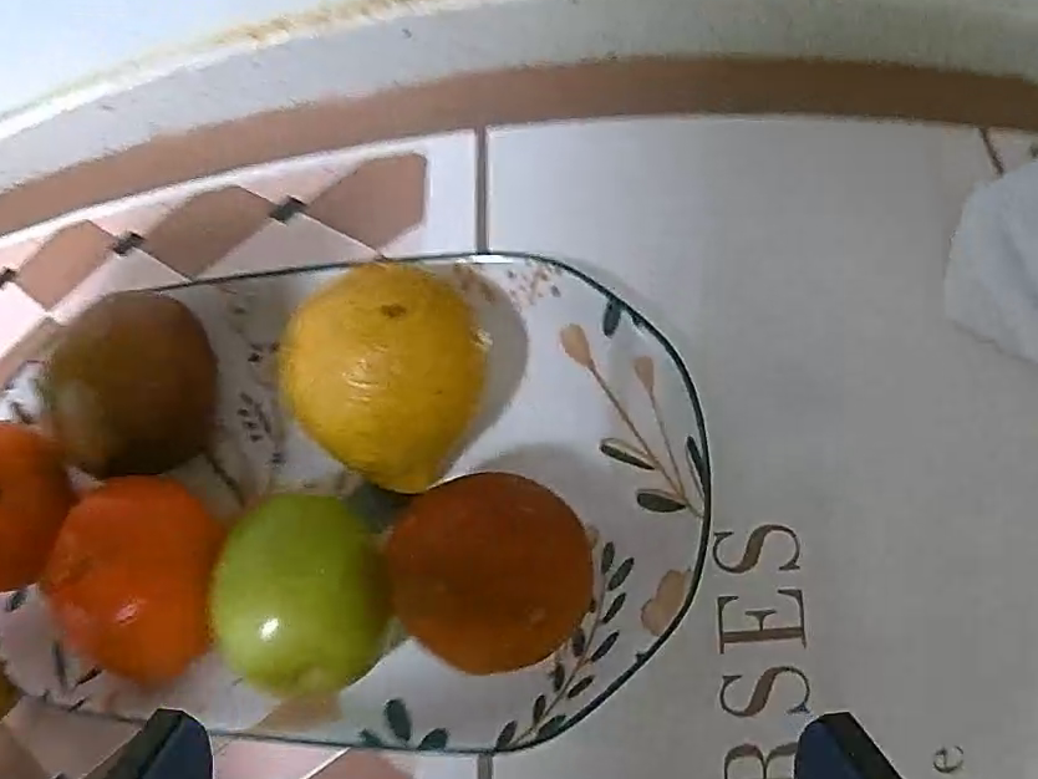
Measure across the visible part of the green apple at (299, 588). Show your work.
True size ≈ 5.5 cm
Endpoints: (299, 494), (299, 695)
Size in pixels = 695 − 494 = 201 px
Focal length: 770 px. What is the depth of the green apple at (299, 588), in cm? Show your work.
Distance = focal length × true size / size in pixels = 770 × 5.5 / 201 = 21.1 cm
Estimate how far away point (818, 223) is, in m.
0.265
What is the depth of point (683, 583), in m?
0.210
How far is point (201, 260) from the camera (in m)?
0.302
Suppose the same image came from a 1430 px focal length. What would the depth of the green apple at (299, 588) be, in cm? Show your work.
Distance = focal length × true size / size in pixels = 1430 × 5.5 / 201 = 39.1 cm
